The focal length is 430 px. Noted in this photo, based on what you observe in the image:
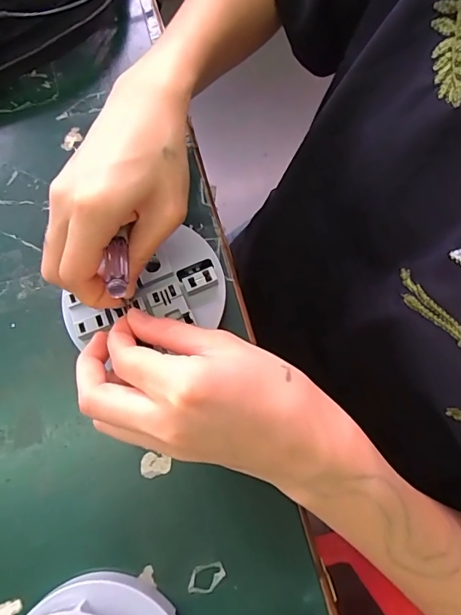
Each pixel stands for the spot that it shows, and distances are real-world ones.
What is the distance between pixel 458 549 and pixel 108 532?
0.18 metres

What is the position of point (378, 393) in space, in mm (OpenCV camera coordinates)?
(89, 50, 285)

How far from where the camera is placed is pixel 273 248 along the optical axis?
1.089 feet

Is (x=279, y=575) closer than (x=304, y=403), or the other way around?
(x=304, y=403)

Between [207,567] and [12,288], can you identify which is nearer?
[207,567]

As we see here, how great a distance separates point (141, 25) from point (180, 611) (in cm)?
42.9

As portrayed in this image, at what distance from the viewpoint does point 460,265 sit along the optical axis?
8.44 inches

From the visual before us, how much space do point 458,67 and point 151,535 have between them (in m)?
0.29

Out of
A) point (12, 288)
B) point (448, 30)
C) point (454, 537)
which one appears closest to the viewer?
point (448, 30)

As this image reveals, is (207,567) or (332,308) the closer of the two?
(207,567)

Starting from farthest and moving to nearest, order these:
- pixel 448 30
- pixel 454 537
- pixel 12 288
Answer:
pixel 12 288 → pixel 454 537 → pixel 448 30

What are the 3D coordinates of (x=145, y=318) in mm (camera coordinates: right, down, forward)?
(-49, 5, 244)

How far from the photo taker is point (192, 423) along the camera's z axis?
0.20 meters

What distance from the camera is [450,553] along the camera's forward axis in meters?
0.24

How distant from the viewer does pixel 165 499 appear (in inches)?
10.35

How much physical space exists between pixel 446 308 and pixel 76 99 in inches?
12.02

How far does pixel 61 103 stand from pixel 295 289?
24.0 centimetres

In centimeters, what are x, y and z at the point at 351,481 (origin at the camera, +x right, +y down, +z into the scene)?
(5.6, 8.0, 22.4)

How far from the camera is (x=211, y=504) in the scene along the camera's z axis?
0.26 m

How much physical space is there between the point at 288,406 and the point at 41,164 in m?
0.25

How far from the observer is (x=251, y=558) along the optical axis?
0.831ft

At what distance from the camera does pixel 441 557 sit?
9.61 inches

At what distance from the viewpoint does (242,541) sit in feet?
0.84
